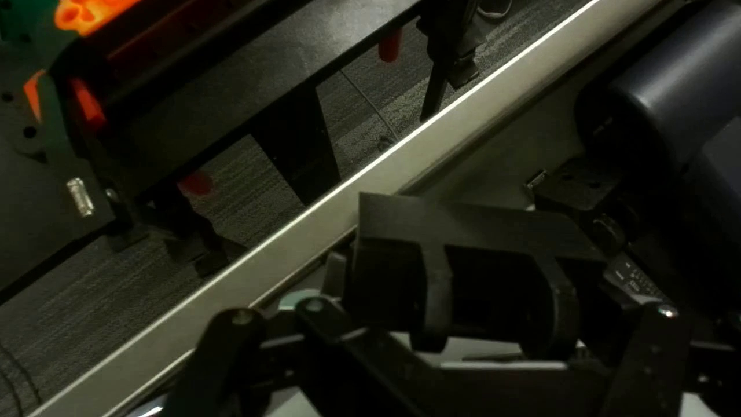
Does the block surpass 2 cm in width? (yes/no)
Yes.
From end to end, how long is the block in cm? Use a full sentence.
End to end, the block spans about 6.2 cm.
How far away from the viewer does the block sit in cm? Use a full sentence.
The block sits 13.8 cm from the camera.
